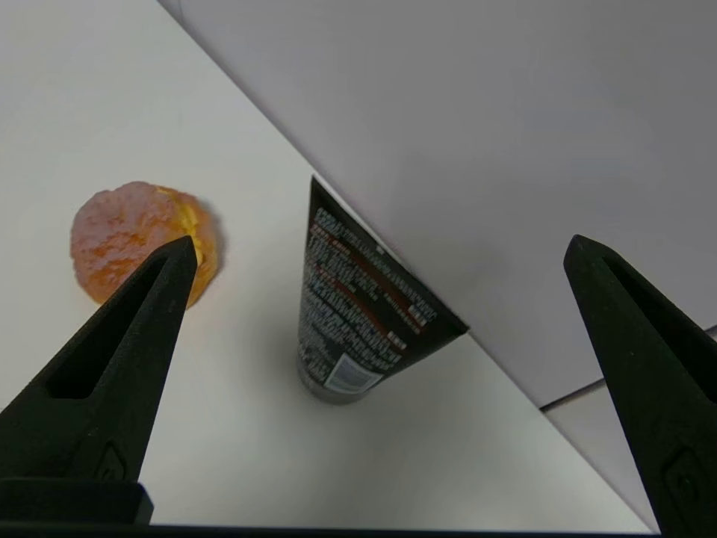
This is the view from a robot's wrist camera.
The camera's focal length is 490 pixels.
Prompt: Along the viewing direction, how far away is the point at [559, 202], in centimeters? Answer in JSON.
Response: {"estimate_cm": 21}

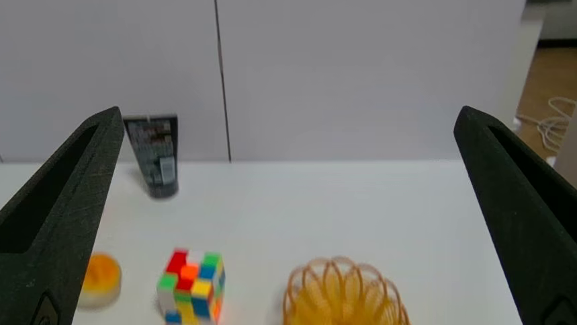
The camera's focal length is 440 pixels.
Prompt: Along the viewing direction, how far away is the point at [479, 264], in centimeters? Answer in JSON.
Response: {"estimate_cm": 55}

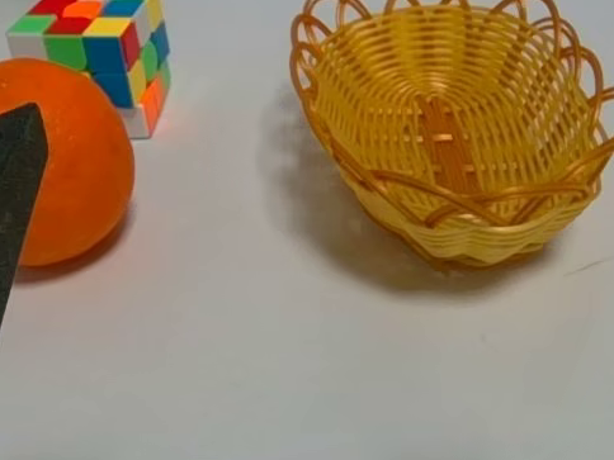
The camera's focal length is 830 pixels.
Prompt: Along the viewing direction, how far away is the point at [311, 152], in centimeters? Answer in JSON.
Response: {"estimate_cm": 38}

